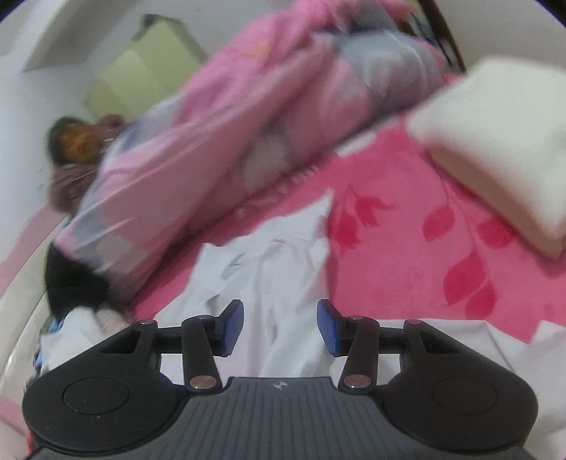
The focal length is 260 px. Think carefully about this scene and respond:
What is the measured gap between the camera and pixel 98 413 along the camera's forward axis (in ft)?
0.14

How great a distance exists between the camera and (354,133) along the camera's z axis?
1.815 feet

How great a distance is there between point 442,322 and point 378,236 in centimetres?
15.9

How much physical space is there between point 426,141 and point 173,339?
355mm

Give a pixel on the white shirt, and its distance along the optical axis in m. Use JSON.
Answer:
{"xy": [283, 283], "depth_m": 0.329}

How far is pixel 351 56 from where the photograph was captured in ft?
1.53

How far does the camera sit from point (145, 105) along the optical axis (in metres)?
1.81

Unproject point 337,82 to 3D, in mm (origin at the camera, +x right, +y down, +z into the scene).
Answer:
(116, -344, 479)

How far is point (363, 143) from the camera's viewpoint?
506 mm

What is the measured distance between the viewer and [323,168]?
52.5cm

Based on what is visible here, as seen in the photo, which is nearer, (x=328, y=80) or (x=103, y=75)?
(x=328, y=80)

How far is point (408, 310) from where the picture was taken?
23.0 cm

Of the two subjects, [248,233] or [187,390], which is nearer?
[187,390]

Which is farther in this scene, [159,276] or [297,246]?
[159,276]

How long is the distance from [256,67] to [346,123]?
0.746 ft

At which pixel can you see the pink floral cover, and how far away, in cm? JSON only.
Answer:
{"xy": [442, 248], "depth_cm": 25.1}

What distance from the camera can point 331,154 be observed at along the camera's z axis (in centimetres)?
55.1

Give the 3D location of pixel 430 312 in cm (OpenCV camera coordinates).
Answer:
(13.7, 6.3, 21.3)

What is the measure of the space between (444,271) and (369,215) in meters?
0.15
